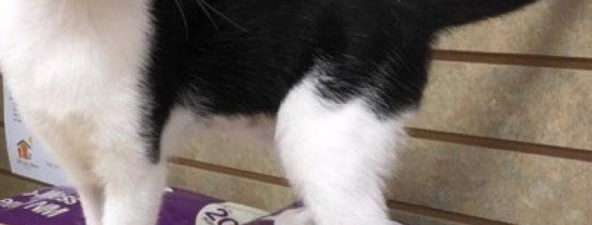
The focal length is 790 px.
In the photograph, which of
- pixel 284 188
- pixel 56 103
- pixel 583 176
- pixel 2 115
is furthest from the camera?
pixel 2 115

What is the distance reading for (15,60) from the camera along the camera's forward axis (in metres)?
0.86

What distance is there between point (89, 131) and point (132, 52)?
102 mm

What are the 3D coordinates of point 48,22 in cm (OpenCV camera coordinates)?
(-27, -10, 85)

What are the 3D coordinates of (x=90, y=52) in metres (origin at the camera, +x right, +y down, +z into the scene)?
(-0.22, -0.06, 0.85)

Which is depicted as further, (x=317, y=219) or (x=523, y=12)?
(x=523, y=12)

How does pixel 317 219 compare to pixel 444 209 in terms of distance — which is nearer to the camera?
pixel 317 219

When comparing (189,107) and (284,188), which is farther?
(284,188)

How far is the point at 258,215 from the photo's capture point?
1.32m

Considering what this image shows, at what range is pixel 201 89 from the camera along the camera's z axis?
955mm

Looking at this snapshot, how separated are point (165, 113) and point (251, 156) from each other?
0.52 meters

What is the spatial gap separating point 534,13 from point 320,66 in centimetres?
35

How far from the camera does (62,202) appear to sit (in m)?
1.33

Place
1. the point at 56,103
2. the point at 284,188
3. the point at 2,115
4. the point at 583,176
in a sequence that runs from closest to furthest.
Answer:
the point at 56,103, the point at 583,176, the point at 284,188, the point at 2,115

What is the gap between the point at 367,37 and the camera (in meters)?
0.90

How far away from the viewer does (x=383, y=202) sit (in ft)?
3.04

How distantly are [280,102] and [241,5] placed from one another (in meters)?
0.13

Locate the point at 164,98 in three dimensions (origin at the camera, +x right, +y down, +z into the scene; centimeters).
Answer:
(-15, -2, 91)

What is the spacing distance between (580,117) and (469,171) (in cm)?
18

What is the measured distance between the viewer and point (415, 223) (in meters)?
1.26

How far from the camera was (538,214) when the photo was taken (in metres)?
1.13

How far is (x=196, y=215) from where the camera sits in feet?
4.23

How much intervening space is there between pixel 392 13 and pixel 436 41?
0.08 metres
